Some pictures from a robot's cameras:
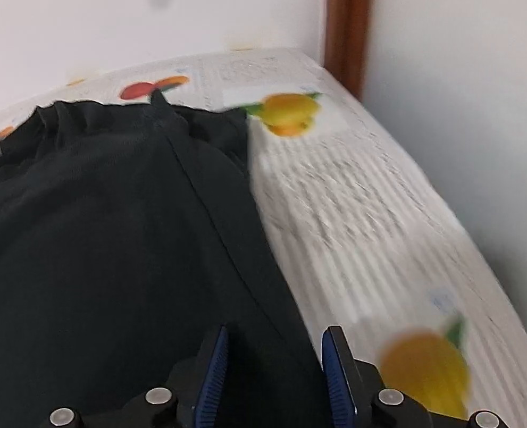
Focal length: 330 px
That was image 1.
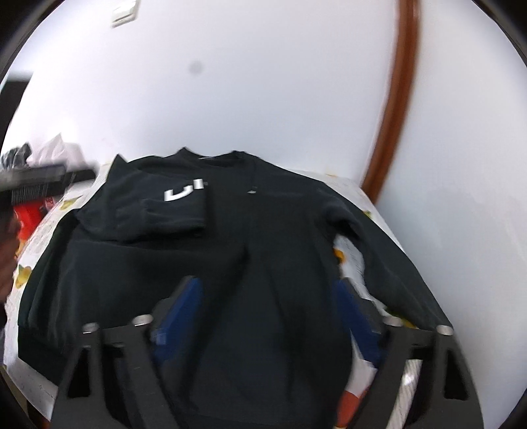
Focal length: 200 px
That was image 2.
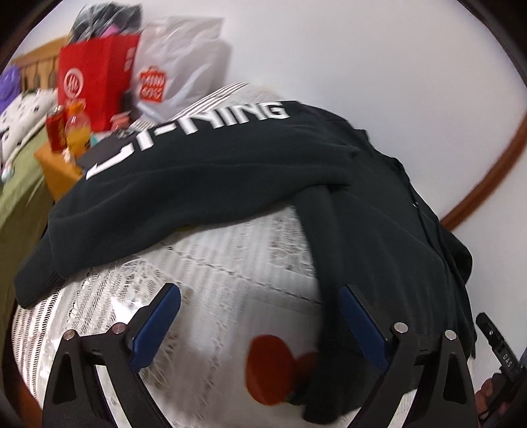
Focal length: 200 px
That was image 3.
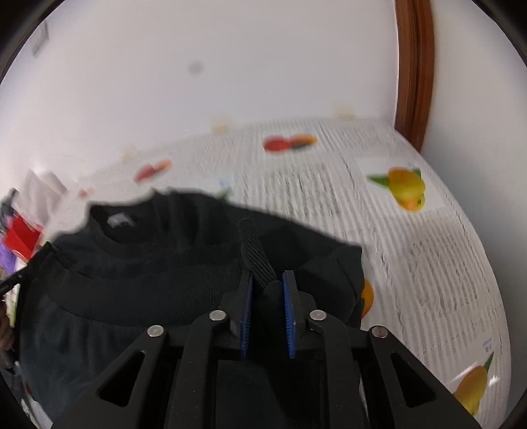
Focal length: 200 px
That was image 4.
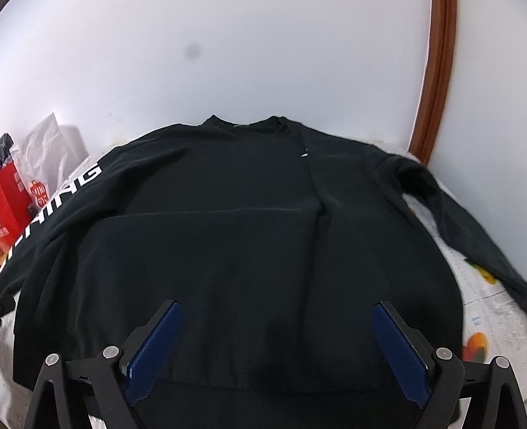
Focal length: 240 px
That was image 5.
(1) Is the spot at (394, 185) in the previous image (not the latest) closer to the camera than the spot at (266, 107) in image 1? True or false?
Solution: True.
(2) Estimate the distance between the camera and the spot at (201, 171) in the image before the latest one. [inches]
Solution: 10.5 in.
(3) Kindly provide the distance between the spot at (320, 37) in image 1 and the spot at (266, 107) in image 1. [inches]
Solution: 9.7 in.
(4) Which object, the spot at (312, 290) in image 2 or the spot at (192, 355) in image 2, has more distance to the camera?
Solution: The spot at (312, 290) in image 2.
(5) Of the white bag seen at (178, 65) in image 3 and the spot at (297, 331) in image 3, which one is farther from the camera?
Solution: The white bag seen at (178, 65) in image 3.
